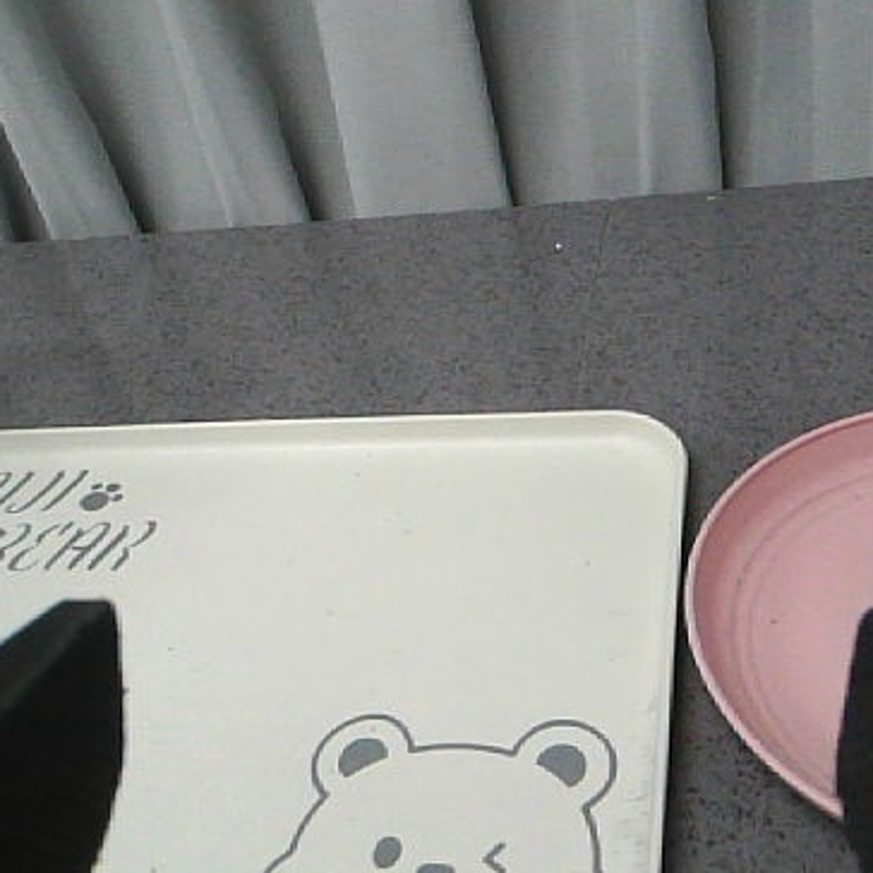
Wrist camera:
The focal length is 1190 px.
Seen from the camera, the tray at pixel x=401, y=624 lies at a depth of 45.5 cm.
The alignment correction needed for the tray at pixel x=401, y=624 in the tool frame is 3.1 cm to the left and 17.4 cm down.
